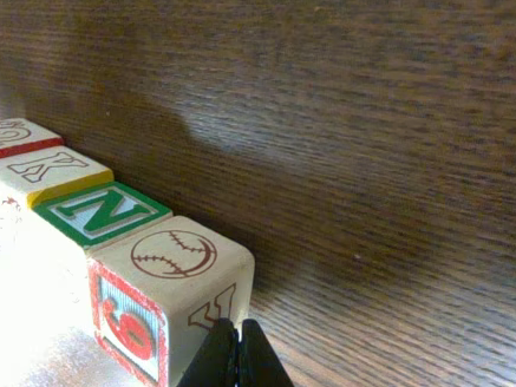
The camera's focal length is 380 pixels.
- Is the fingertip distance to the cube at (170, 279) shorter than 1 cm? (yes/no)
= No.
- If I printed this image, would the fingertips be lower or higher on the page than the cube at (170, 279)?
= Lower.
